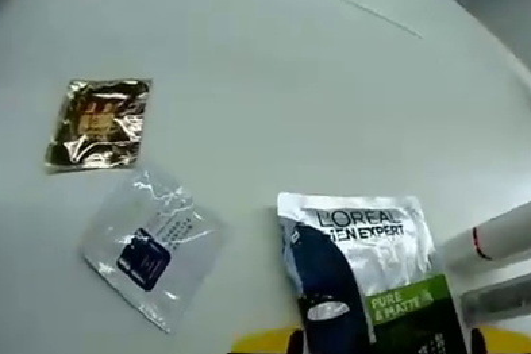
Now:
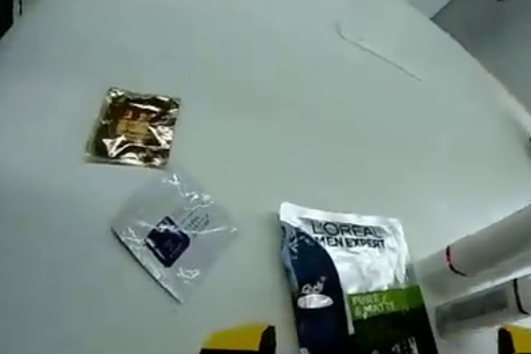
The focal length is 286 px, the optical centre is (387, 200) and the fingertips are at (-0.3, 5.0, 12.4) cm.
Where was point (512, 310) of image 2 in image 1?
out of view
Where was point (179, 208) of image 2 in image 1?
[155, 215]
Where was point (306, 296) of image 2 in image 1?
[316, 306]
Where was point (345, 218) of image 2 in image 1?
[355, 203]
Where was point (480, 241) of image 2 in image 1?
[512, 223]
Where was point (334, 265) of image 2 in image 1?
[347, 262]
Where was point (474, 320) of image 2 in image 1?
[508, 312]
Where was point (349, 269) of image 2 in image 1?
[365, 266]
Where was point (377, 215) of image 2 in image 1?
[392, 195]
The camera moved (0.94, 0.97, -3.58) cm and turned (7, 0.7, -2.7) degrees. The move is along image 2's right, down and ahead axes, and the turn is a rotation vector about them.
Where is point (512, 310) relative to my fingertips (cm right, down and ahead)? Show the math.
In image 1: out of view, so can't triangulate
Depth by eye ≈ 18.4 cm
Right of the camera ≈ 9.1 cm
Down from the camera ≈ 8.0 cm
From the fingertips = (right, down, depth) - fingertips = (9.1, 8.0, 18.4) - (-0.3, 5.0, 12.4) = (9.4, 3.0, 6.0) cm
Between the fingers? no
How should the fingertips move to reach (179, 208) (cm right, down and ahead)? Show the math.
In image 1: (155, 215)
Lens distortion: too large to triangulate
Depth by eye ≈ 13.9 cm
Right of the camera ≈ -12.5 cm
Down from the camera ≈ 0.5 cm
From the fingertips = (right, down, depth) - fingertips = (-12.5, 0.5, 13.9) - (-0.3, 5.0, 12.4) = (-12.2, -4.5, 1.5) cm
Between the fingers? no
